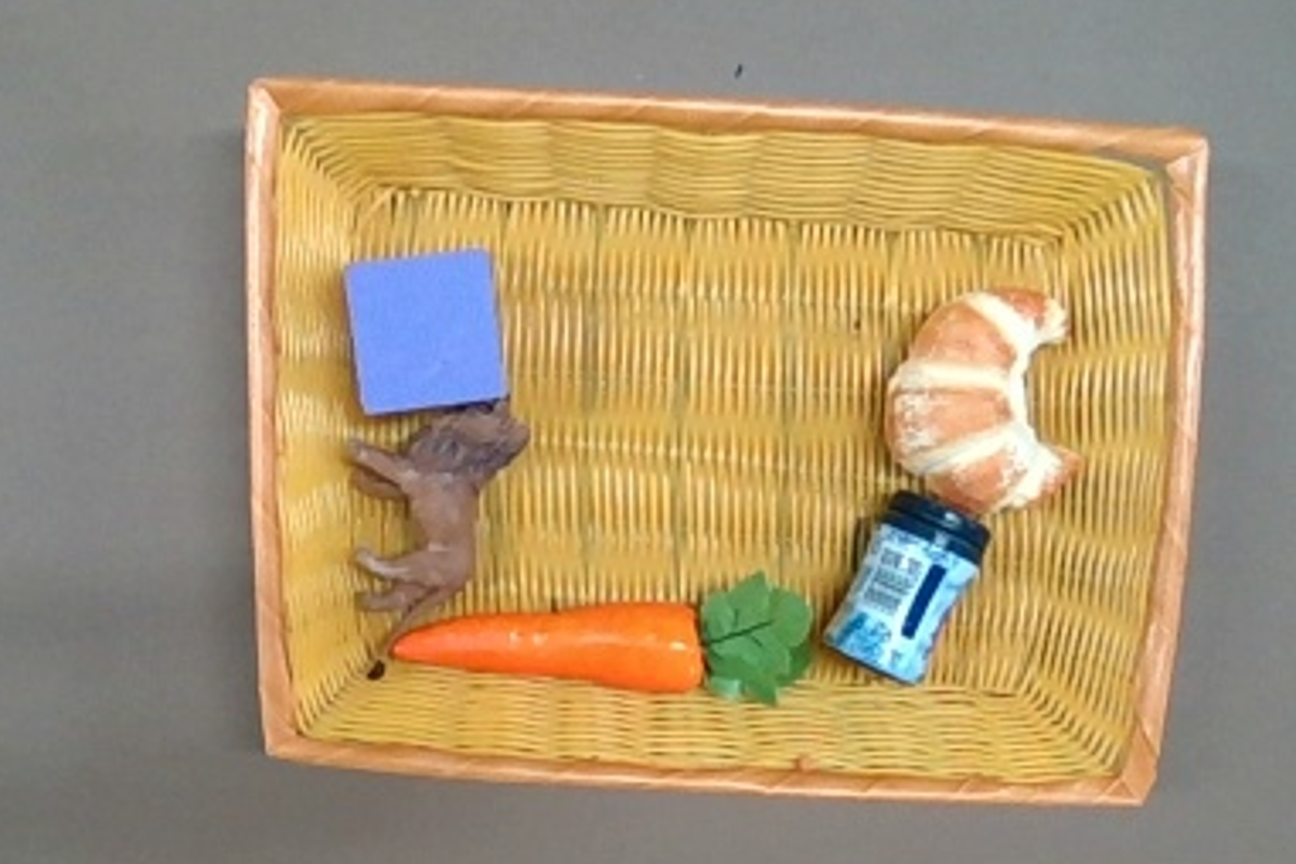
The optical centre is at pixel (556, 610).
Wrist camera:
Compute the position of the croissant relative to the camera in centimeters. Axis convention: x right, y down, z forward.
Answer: (17.5, -8.4, 56.7)
